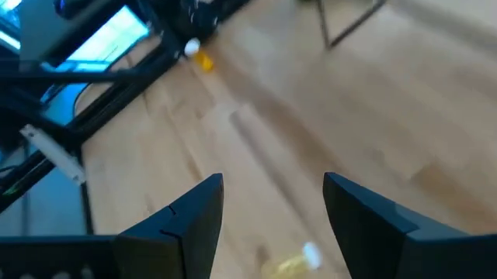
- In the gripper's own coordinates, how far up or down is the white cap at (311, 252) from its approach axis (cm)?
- down 17.3cm
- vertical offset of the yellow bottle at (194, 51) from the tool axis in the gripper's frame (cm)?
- up 4.6cm
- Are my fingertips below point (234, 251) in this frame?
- no
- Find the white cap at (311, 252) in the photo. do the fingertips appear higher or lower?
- higher
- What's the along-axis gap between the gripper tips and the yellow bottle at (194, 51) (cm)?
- approx. 39.6cm
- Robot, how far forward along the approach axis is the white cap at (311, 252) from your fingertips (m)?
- approx. 0.134m
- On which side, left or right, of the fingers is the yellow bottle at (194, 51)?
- left
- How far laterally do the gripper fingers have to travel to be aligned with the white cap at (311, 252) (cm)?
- right 5.8cm
